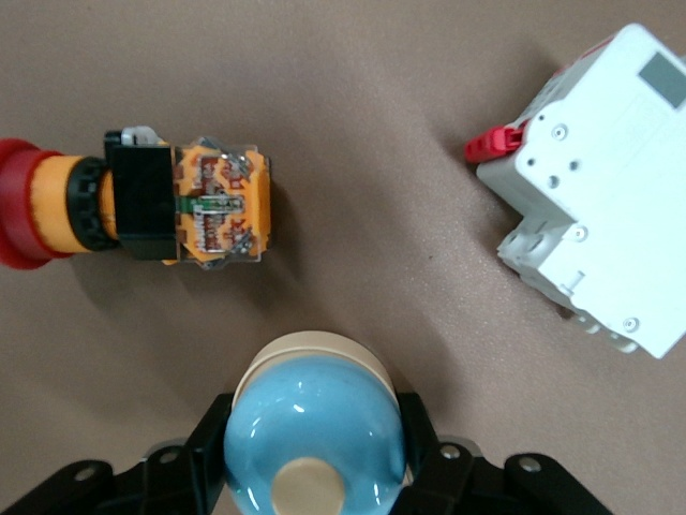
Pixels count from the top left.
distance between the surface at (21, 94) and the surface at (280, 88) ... 3 inches
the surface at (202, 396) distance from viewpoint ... 6 inches
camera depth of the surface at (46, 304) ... 6 inches
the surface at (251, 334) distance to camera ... 6 inches
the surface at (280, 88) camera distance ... 5 inches
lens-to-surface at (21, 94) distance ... 5 inches
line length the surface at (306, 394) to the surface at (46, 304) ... 4 inches
